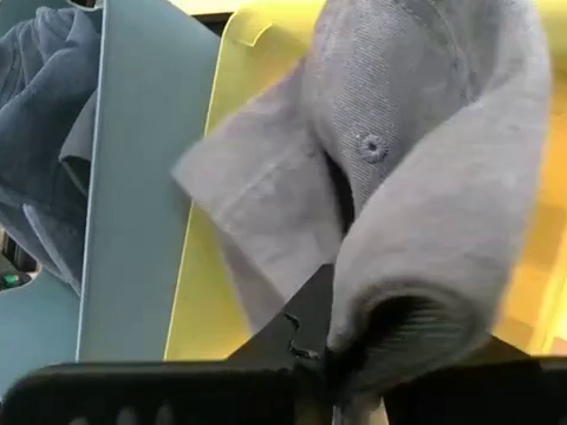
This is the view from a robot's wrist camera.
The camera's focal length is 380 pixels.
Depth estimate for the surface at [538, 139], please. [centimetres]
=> 6.5
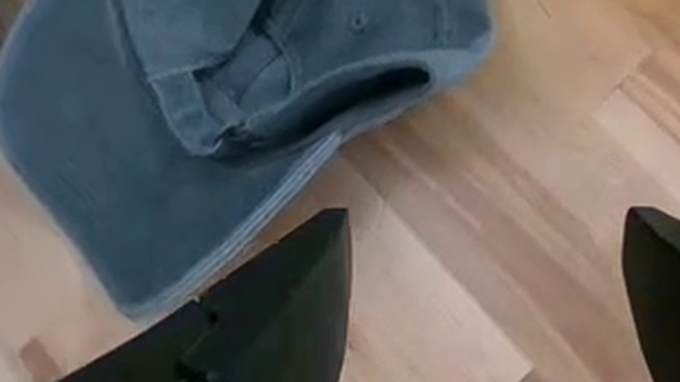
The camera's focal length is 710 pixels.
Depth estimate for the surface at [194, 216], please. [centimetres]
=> 32.4
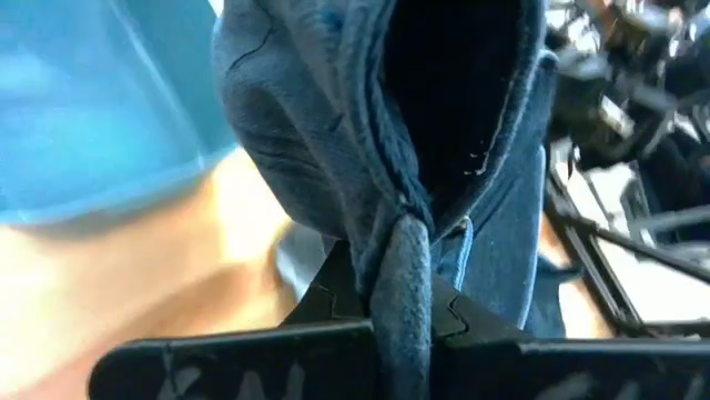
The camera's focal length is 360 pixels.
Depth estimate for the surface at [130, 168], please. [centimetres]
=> 30.7
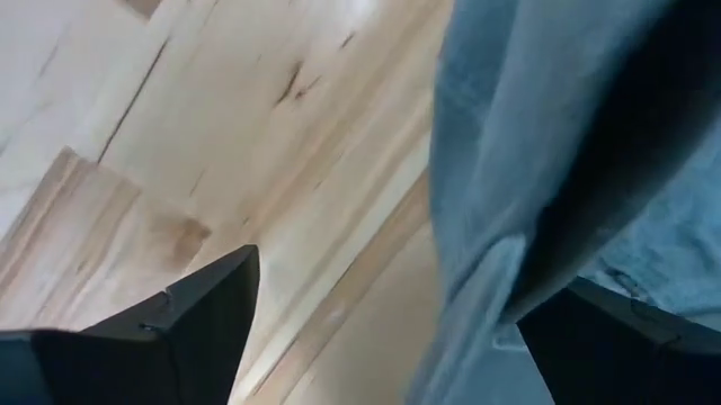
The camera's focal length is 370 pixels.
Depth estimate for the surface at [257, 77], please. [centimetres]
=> 10.8
